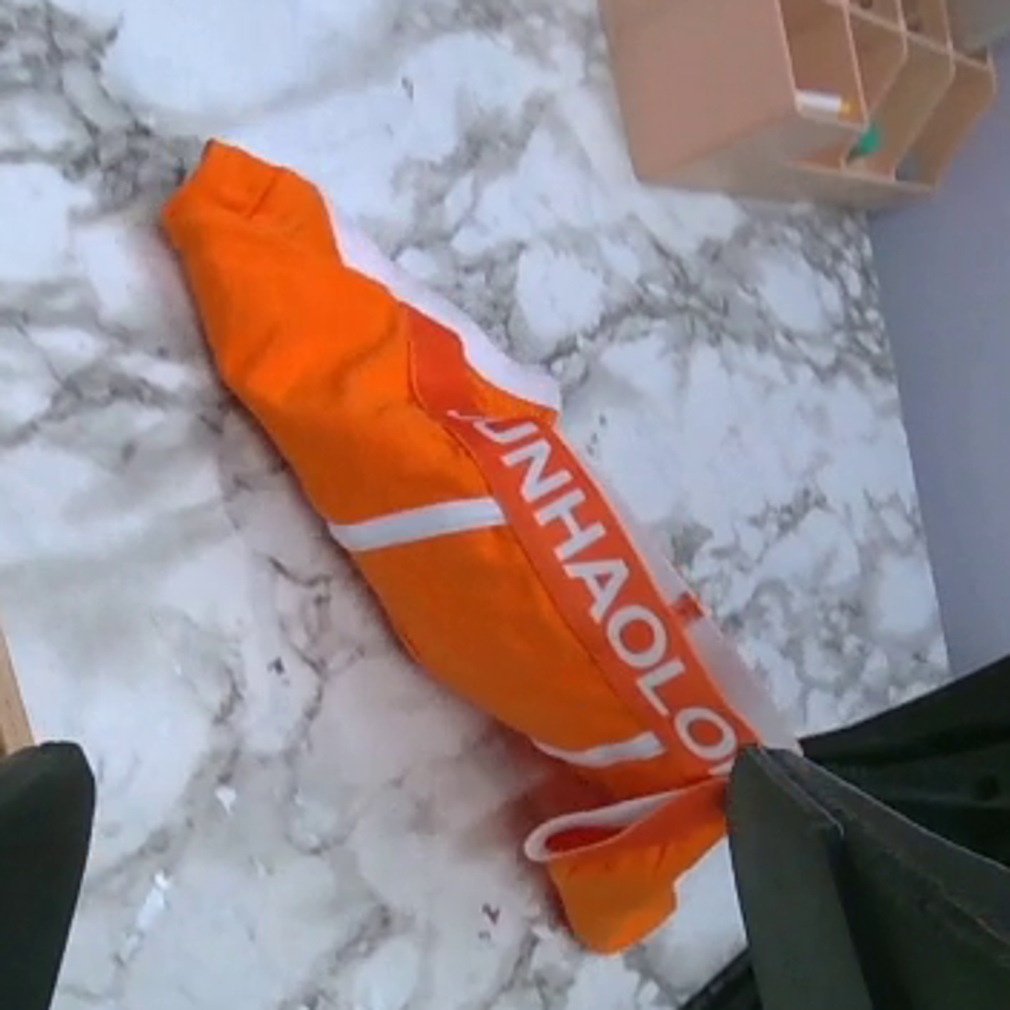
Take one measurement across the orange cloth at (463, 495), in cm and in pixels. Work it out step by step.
True size ≈ 28.0 cm
Opposite edges: (248, 156), (696, 861)
Size in the image = √((696 - 248)² + (861 - 156)²) = 835 px
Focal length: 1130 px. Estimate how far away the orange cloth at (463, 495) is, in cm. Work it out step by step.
Distance = focal length × true size / size in the image = 1130 × 28.0 / 835 = 37.9 cm
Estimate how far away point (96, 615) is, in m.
0.33
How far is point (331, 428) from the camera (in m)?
0.35
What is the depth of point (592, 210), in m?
0.54
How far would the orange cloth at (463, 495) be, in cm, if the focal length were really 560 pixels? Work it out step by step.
Distance = focal length × true size / size in the image = 560 × 28.0 / 835 = 18.8 cm
